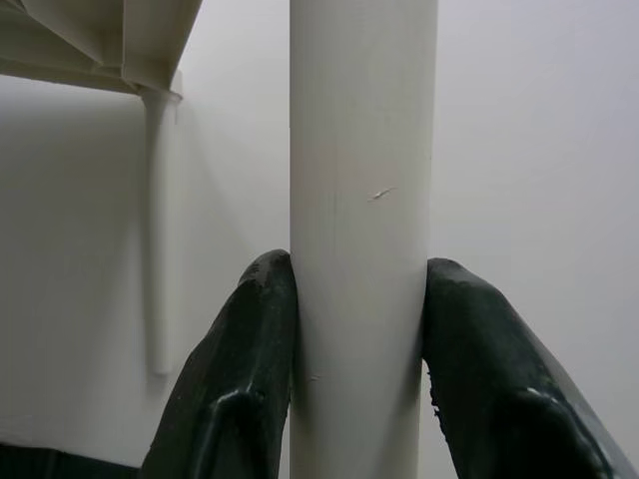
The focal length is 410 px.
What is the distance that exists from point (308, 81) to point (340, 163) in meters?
0.018

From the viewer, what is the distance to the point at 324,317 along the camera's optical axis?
0.263ft

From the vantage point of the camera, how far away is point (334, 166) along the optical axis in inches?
3.04

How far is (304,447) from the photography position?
0.087 m

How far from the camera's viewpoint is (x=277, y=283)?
7.7 centimetres

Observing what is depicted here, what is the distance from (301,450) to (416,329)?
37mm

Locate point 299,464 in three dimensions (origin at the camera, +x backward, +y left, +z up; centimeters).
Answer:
(-8.9, 0.5, -5.1)

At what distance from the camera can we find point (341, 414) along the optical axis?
0.271 ft

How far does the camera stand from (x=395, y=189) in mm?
78

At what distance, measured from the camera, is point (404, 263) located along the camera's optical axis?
80mm

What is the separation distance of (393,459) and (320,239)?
0.049 m

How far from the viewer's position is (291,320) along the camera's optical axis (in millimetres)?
74

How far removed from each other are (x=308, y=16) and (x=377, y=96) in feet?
0.064

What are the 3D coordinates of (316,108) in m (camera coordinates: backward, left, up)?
(-0.078, 0.001, 0.024)

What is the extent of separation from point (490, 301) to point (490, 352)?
0.039 ft

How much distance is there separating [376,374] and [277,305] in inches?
1.02

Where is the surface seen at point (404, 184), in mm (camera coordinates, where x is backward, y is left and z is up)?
(-78, -16, 10)

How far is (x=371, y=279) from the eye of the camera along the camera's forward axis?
3.09 inches
